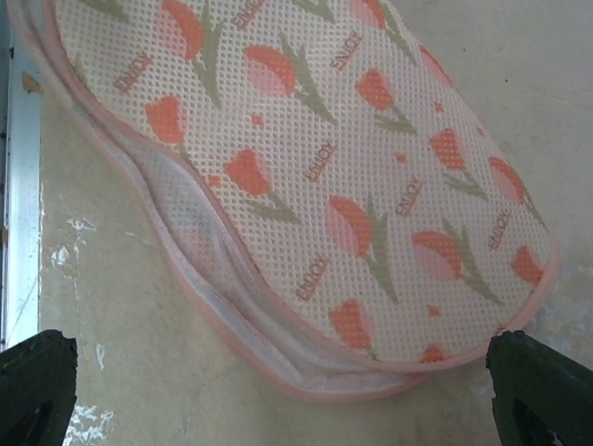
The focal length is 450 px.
**Is the spot at pixel (2, 299) less than 14 in out from the lens? Answer in JSON.**
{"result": true}

**Measure the bag seen at (289, 125) to the spot at pixel (560, 397), straight line. In inches, please. Answer in JSON.**
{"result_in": 6.4}

**What's nearer the camera in this picture, the spot at pixel (590, 22) or the spot at pixel (61, 396)? Answer in JSON.**
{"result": "spot at pixel (61, 396)"}

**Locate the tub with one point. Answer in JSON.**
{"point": null}

